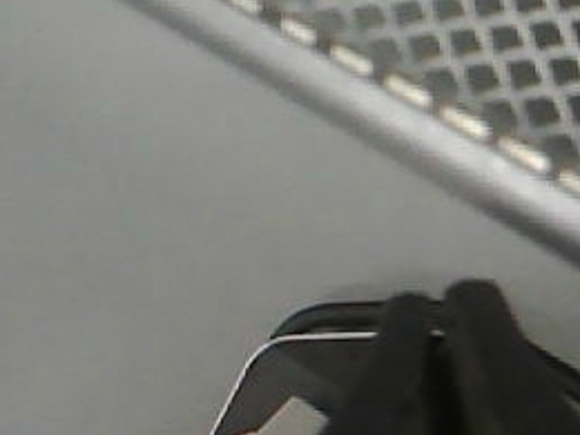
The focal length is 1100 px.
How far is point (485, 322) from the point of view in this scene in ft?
0.34

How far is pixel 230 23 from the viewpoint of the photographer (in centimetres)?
23.5

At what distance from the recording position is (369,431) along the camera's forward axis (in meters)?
0.09

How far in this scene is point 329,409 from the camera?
0.965 ft
